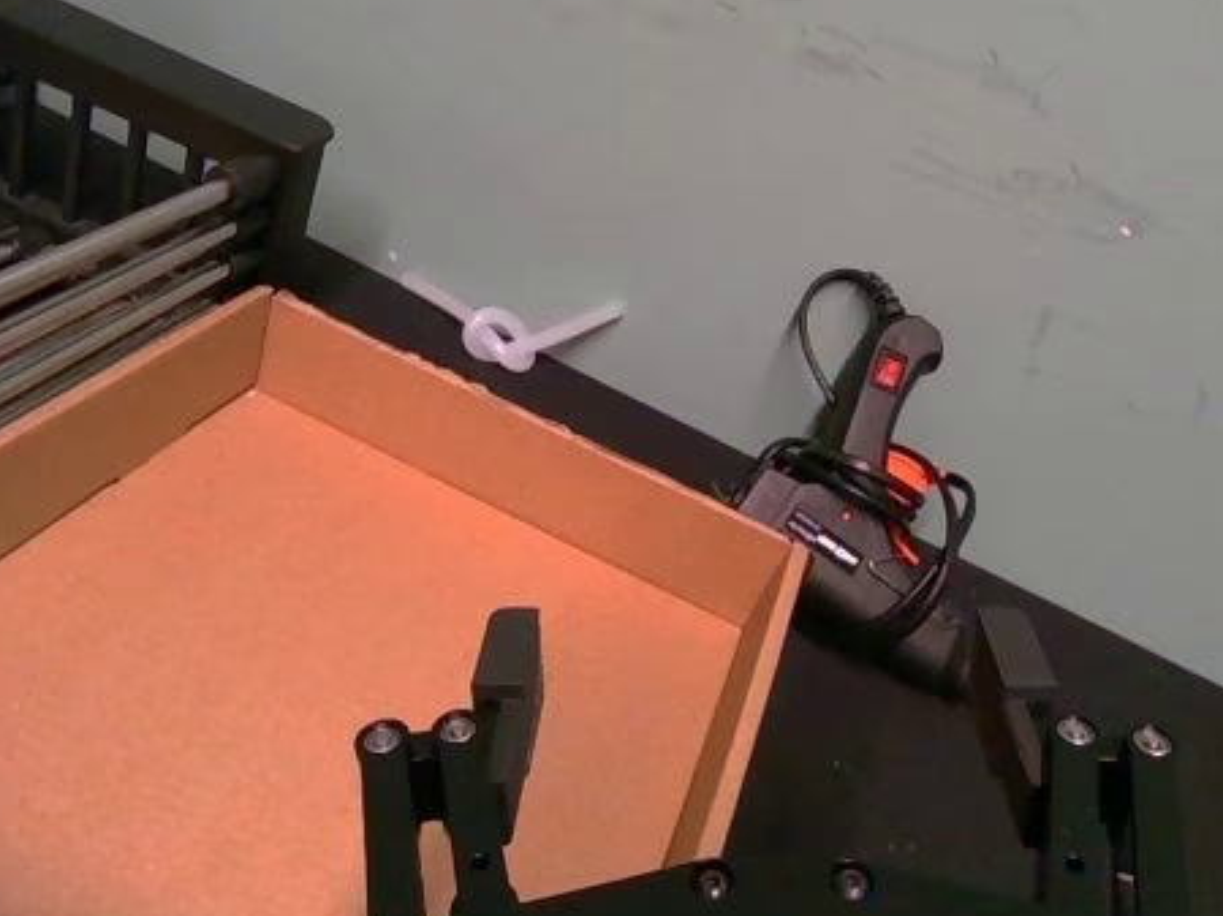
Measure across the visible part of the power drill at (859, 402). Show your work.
Physical span ≈ 13.4 cm
Edges: (850, 644), (864, 272)
Apparent span = √((864 - 850)² + (644 - 272)²) = 372 px
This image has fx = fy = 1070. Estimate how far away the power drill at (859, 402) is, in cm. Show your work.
Distance = focal length × physical span / apparent span = 1070 × 13.4 / 372 = 38.5 cm
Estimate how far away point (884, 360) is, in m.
0.378
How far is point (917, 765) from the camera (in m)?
0.330
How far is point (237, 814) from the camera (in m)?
0.242
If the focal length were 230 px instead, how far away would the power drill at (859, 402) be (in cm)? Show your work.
Distance = focal length × physical span / apparent span = 230 × 13.4 / 372 = 8.3 cm
